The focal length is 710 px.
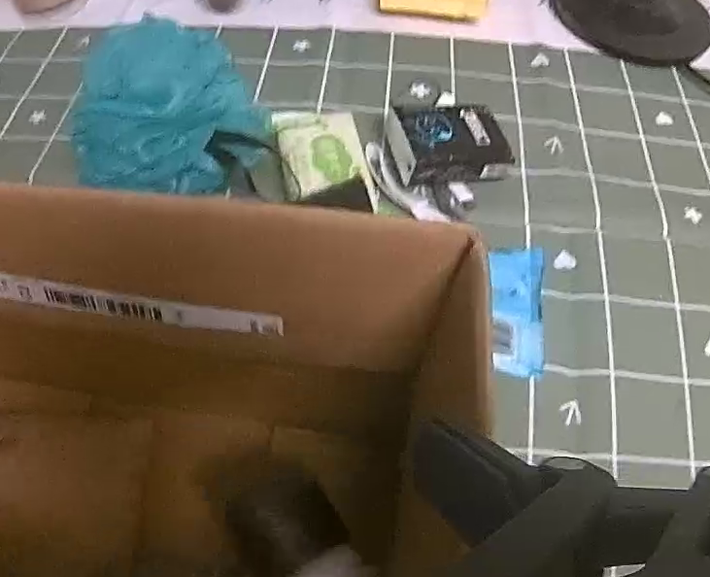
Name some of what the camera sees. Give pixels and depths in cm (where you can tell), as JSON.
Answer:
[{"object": "teal mesh bath sponge", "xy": [162, 106]}, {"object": "blue pack", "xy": [517, 305], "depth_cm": 40.6}, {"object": "open cardboard box", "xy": [172, 242], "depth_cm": 25.5}]

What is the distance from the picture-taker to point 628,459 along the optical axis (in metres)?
0.362

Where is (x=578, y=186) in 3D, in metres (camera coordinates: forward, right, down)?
(0.472, 0.151, -0.065)

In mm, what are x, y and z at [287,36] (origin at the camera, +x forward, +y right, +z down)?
(570, -50, -204)

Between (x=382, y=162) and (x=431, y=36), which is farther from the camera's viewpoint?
(x=431, y=36)

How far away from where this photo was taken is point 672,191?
47.0cm

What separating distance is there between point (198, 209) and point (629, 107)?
40.1cm

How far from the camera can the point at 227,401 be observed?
349 millimetres

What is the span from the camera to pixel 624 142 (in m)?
0.498

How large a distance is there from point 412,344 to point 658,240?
244 mm

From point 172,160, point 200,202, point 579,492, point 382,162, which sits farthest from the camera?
point 382,162

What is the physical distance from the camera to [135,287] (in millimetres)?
275

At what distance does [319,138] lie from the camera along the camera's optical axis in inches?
18.30

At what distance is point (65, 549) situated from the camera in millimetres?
322

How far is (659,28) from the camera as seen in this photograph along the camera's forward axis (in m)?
0.559

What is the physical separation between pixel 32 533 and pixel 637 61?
1.790 feet

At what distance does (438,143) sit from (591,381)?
0.561ft
